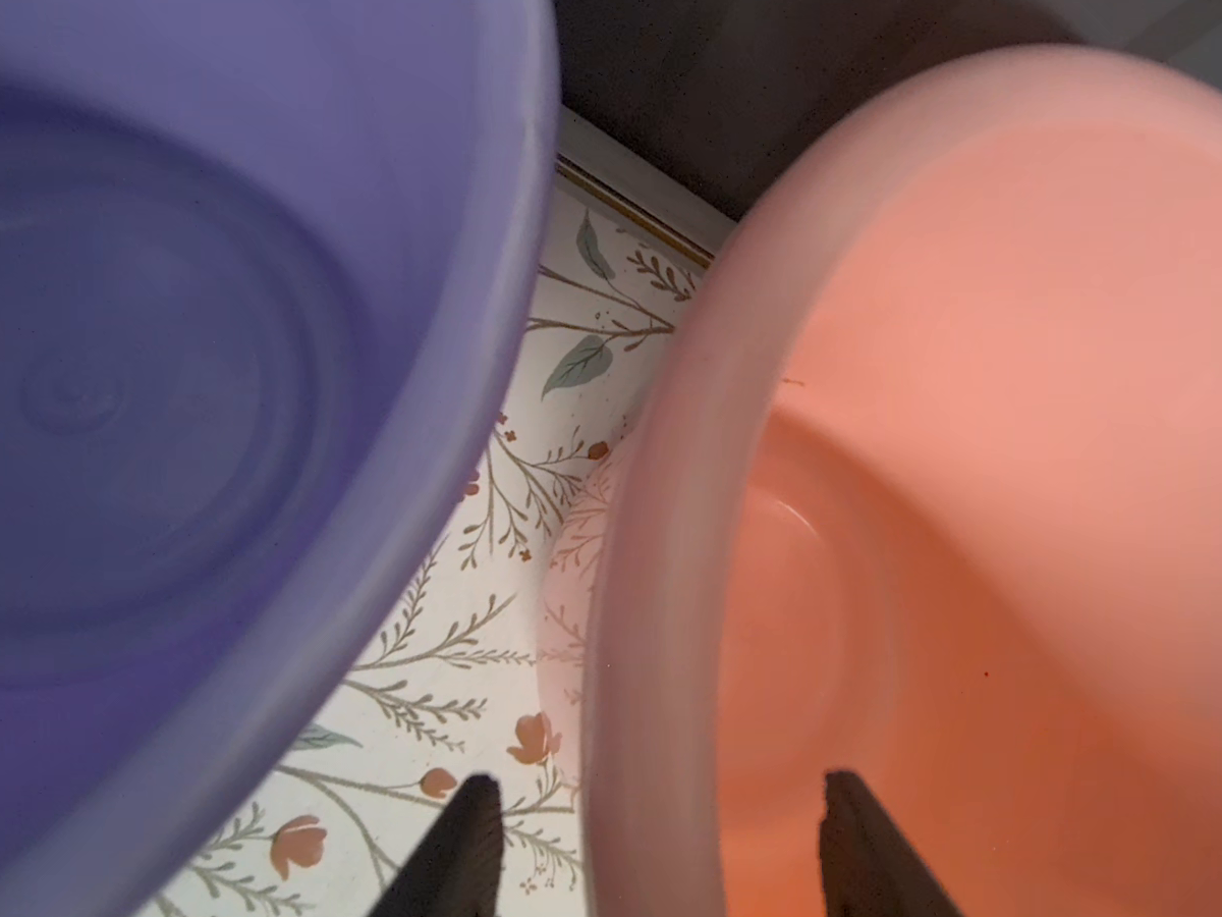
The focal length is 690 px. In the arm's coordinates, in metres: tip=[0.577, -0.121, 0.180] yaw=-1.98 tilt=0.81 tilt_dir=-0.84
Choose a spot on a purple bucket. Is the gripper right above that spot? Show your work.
Purple bucket: at (1, 251)
Where the gripper would land: (476, 689)
Error right in the picture ≈ -0.148 m
Error up in the picture ≈ 0.122 m
Picture right, in the arm's axes = (cos(yaw), sin(yaw)) = (cos(-1.98), sin(-1.98)) = (-0.398, -0.917)
Picture up, in the arm's axes = (-sin(yaw), cos(yaw)) = (0.917, -0.398)
Move = error right · picture right + error up · picture up = -0.148 · (-0.398, -0.917) + 0.122 · (0.917, -0.398) = (0.171, 0.087) m
Goal = tip + move = (0.577, -0.121) + (0.171, 0.087) = (0.748, -0.034) m
Distance to move = √(0.171² + 0.087²) = 0.192 m
Lined up (within 0.02 m)? 0.192 ≥ 0.02, so no
